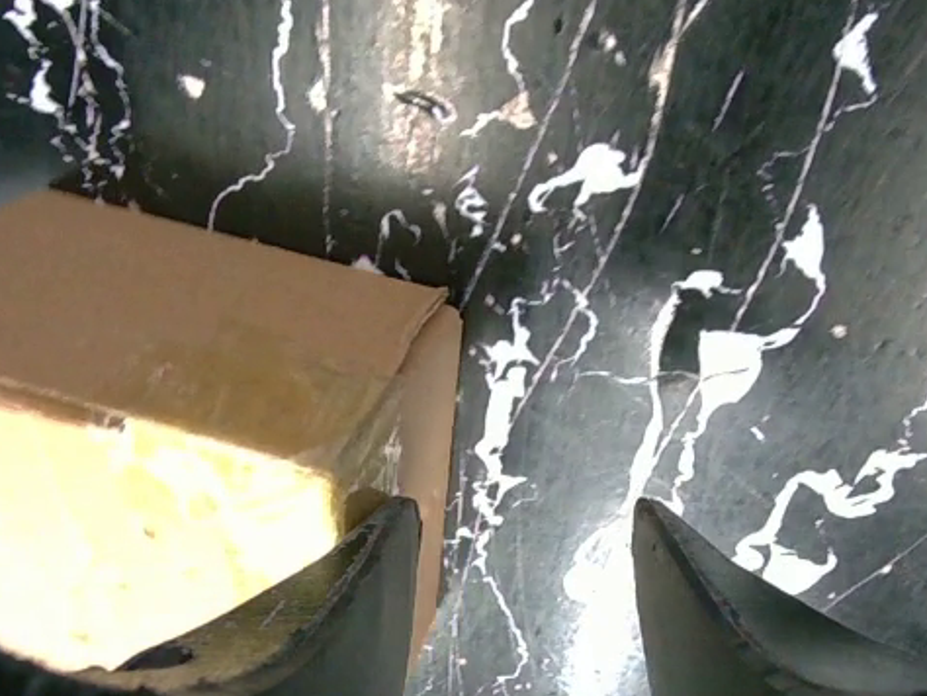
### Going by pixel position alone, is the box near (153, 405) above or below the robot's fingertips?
above

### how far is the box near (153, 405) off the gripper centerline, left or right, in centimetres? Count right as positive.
-6.0

